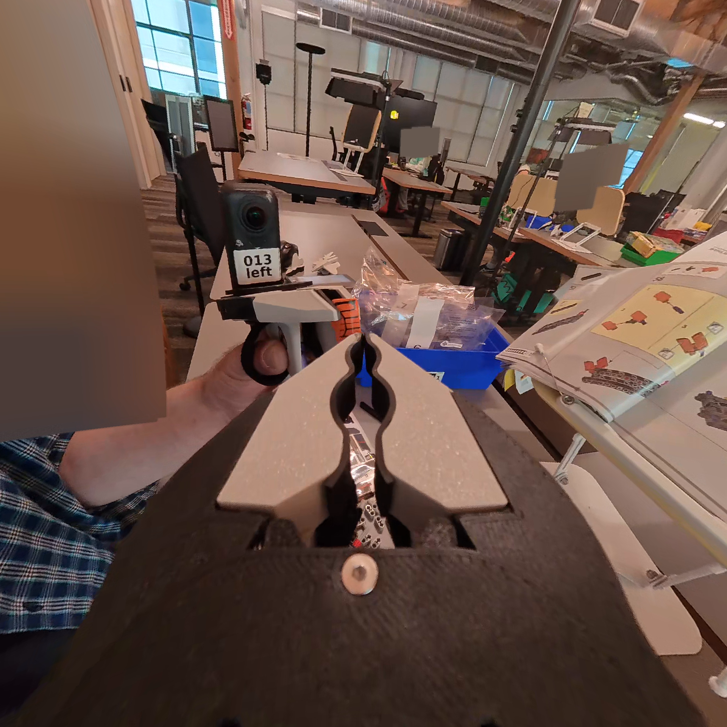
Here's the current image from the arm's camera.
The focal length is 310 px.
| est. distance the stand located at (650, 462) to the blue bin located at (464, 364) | 11.7 inches |
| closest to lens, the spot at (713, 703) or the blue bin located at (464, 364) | the spot at (713, 703) |
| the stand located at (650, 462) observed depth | 11.3 inches |
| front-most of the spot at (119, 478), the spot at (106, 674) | the spot at (106, 674) |
